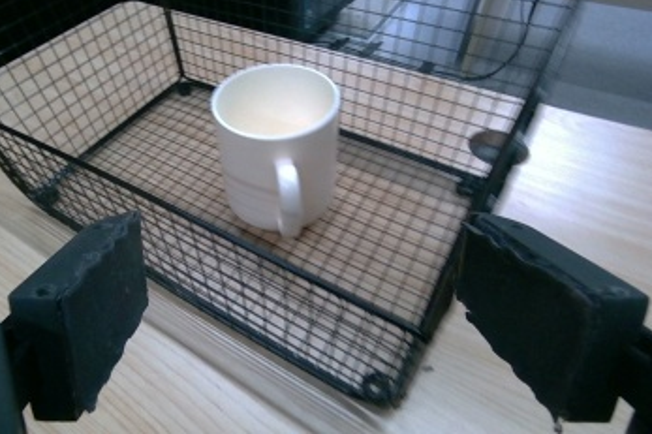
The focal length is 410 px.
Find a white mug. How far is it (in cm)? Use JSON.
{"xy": [275, 143], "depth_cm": 23.3}
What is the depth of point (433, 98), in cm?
39.9
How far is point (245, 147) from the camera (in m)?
0.240
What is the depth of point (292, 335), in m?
0.255
